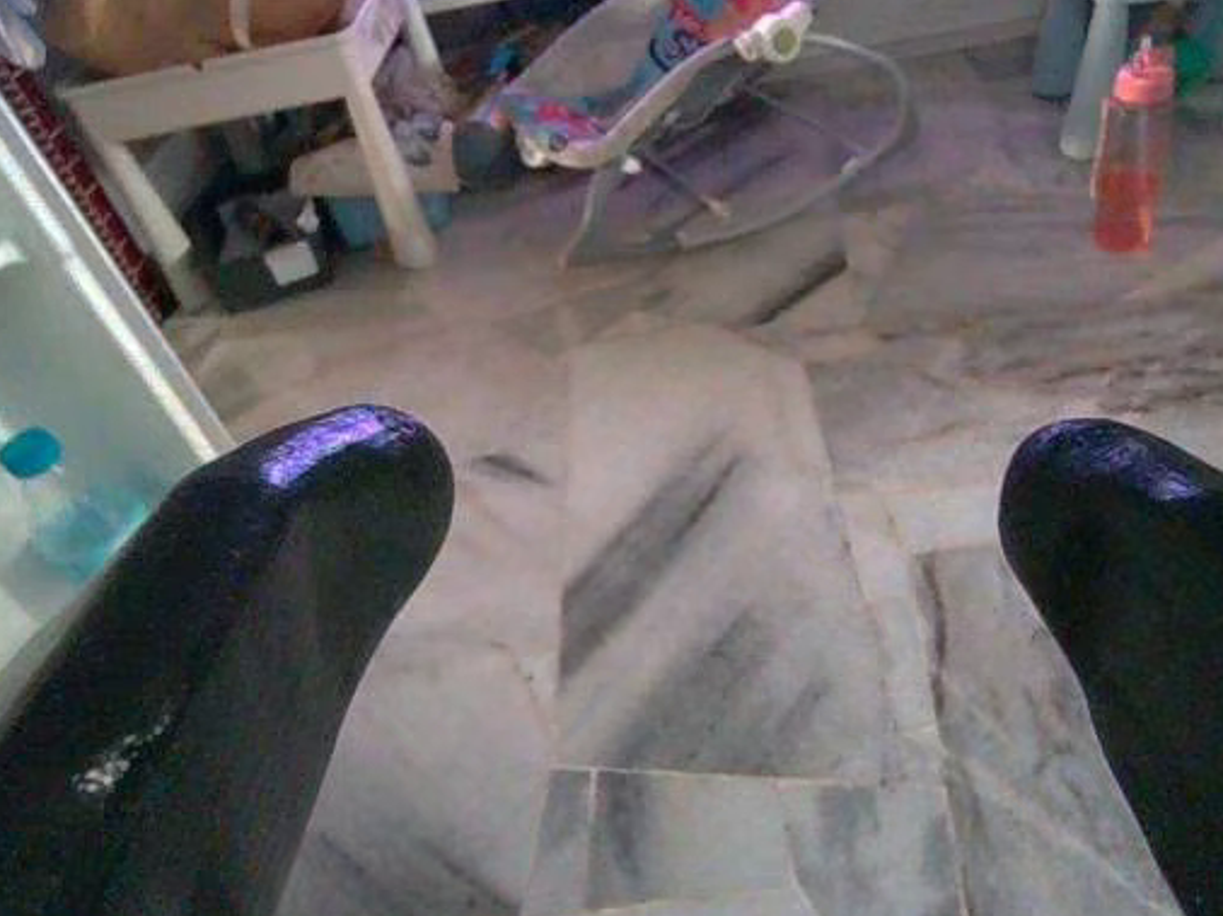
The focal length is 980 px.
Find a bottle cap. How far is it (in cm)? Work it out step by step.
Pixel: (1146, 80)
Edges: (1143, 39), (1143, 105)
Span in the image = 105 - 39 = 66 px
True span ≈ 8.3 cm
Distance = focal length · true span / span in the image = 980 · 8.3 / 66 = 123.2 cm
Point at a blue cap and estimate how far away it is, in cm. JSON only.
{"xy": [30, 453], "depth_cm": 59.1}
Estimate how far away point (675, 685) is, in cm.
100.2
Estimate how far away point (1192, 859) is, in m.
0.074
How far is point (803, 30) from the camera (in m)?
1.465
